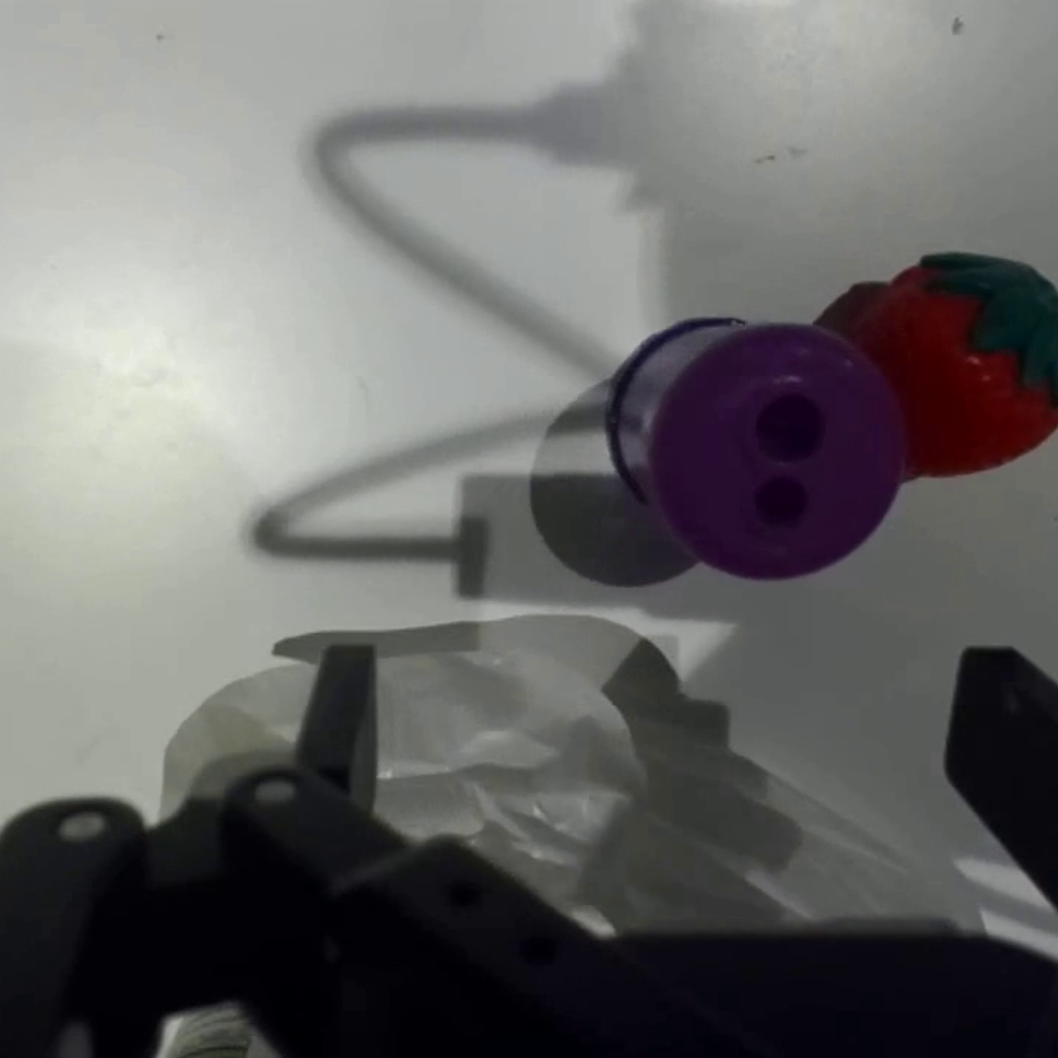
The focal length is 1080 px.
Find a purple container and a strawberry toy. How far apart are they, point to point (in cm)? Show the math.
Purple container: pixel (779, 454), depth ≈ 18.5 cm
Strawberry toy: pixel (967, 376), depth ≈ 19.6 cm
Offset in the image plane ≈ 4.0 cm
Depth offset = 19.6 - 18.5 = 1.1 cm
Total distance = sqrt(offset in the image plane^2 + depth offset^2) = sqrt(4.0^2 + 1.1^2) = 4.1 cm
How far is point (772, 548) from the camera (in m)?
0.188
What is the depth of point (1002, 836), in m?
0.145
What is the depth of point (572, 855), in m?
0.206
